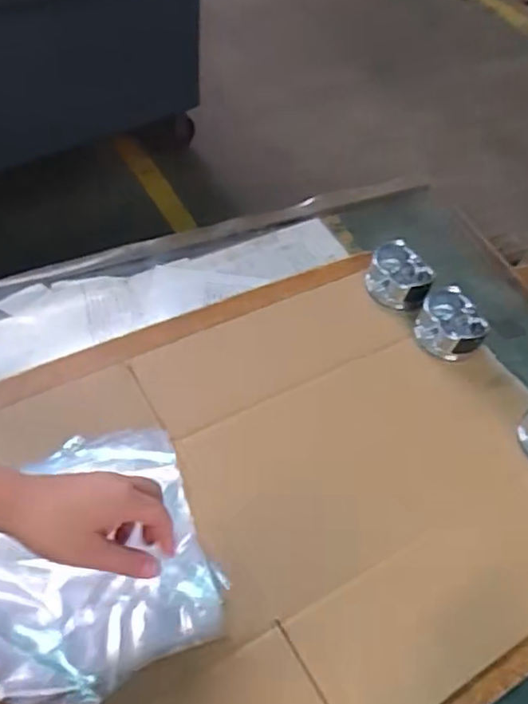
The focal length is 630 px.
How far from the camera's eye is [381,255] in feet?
2.735

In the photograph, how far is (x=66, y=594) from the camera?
0.543 m

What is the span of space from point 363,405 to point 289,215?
0.325 metres

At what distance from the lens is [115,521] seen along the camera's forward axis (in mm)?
455

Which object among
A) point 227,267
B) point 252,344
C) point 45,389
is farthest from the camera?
point 227,267

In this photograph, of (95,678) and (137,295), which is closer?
(95,678)

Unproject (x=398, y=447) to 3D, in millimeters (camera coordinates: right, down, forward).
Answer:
(149, 106, 699)

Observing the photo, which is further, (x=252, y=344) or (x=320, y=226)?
(x=320, y=226)

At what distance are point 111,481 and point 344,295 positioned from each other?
1.471ft

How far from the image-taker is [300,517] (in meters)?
0.642

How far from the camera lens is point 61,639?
0.521 metres

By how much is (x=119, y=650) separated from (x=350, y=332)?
0.443m

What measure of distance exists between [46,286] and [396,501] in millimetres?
488

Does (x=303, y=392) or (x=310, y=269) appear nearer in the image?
(x=303, y=392)

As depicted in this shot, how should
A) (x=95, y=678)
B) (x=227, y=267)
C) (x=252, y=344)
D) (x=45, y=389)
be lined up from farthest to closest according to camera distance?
(x=227, y=267) → (x=252, y=344) → (x=45, y=389) → (x=95, y=678)

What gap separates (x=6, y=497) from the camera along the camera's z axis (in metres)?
0.427

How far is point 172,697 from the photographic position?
505mm

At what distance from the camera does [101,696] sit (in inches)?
19.71

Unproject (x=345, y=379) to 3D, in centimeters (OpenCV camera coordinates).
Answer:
(9.7, 3.2, 74.4)

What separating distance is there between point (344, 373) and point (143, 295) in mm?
272

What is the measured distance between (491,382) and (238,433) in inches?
12.15

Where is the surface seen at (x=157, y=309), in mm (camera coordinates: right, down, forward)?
(-133, -53, 784)

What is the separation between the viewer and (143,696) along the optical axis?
50.3 centimetres
